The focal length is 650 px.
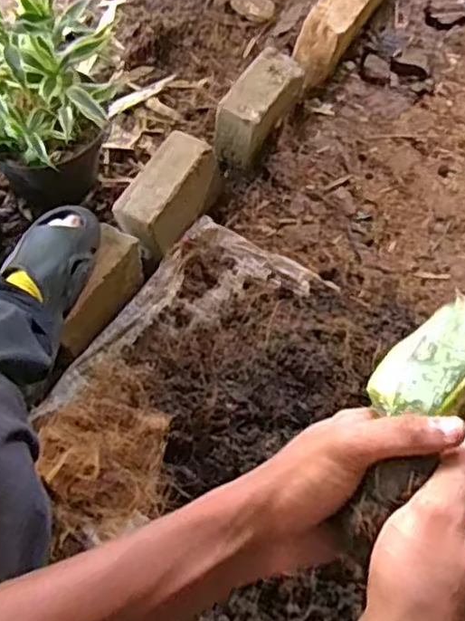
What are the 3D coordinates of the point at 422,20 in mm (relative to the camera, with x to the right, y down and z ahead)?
(420, -641, 1370)

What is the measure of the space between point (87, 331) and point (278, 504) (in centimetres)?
62.9

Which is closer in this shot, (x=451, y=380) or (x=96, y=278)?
(x=451, y=380)

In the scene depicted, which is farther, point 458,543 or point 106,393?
point 106,393

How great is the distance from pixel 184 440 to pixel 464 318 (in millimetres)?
525

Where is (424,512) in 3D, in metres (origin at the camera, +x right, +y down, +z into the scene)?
(0.091, 0.093, 0.343)

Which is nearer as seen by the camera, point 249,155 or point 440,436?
point 440,436

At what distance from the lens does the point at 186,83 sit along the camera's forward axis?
126.7cm

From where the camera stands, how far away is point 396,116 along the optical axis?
4.157 ft

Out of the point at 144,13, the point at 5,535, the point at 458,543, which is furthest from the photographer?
the point at 144,13

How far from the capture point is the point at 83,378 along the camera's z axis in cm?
95.0

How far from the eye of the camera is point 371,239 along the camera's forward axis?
1.15 meters

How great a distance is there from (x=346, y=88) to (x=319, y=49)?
0.12m

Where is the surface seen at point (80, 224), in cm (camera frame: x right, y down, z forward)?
(-22.3, -12.8, 92.9)

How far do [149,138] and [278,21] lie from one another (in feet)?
1.41

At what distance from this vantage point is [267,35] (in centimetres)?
133.5

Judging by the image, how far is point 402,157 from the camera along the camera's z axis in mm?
1232

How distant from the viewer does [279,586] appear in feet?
2.92

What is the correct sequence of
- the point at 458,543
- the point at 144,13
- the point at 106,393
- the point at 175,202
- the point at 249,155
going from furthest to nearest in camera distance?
the point at 144,13
the point at 249,155
the point at 175,202
the point at 106,393
the point at 458,543

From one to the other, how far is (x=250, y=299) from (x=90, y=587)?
74.2 centimetres

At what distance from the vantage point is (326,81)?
1263 mm

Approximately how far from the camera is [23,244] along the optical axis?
2.932ft

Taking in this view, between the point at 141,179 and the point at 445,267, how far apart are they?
54.0 cm
